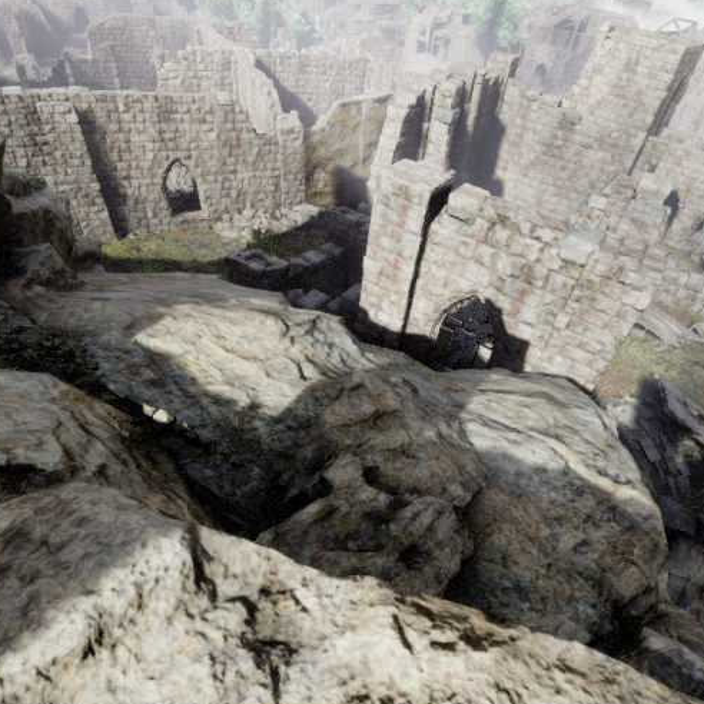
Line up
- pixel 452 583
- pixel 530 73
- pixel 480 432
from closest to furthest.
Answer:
pixel 452 583 → pixel 480 432 → pixel 530 73

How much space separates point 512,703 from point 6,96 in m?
25.7

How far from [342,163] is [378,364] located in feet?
74.8

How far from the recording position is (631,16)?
74.2 meters

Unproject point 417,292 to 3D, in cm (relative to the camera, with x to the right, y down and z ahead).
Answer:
(165, -146, 1122)

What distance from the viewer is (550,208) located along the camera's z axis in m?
26.4

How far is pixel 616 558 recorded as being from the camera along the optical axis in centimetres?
418

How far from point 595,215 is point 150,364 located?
56.3 feet

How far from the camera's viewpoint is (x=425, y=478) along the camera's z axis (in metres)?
4.23

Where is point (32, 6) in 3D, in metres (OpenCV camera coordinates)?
(-35.72, -39.01, 56.00)

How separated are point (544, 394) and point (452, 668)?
5.16 m

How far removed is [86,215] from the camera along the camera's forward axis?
23287 millimetres

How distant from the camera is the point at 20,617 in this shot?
1621 millimetres

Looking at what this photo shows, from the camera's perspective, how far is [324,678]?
1699 mm

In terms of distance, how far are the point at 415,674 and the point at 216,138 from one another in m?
25.9

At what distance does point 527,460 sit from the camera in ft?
16.2

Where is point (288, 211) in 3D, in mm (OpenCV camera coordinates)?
(-3568, -8200, 27265)

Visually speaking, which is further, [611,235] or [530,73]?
[530,73]

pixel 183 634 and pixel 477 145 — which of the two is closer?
pixel 183 634

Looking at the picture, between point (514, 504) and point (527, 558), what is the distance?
0.55 metres

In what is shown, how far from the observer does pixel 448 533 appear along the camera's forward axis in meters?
3.85

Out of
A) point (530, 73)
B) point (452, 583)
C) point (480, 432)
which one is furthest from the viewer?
point (530, 73)

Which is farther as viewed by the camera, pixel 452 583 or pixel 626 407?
pixel 626 407
